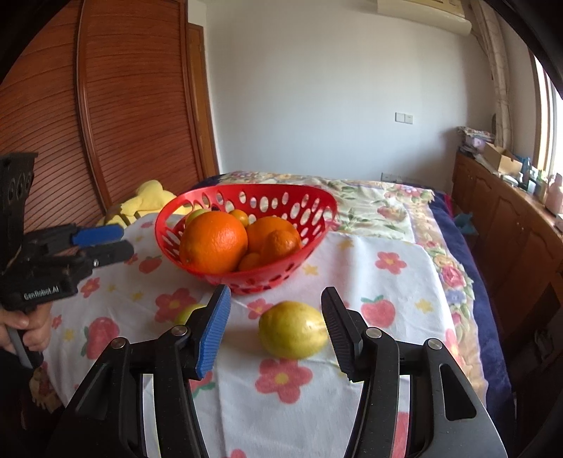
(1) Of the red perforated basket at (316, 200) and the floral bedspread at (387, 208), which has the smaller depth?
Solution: The red perforated basket.
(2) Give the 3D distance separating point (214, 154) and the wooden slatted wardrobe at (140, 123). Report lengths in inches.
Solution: 58.9 in.
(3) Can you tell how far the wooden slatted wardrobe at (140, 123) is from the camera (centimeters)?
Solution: 81.1 cm.
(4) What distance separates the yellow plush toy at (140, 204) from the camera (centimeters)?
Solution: 68.7 cm.
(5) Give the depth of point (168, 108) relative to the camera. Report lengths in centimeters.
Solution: 94.4 cm.
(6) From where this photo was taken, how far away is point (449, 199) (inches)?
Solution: 40.6 in.
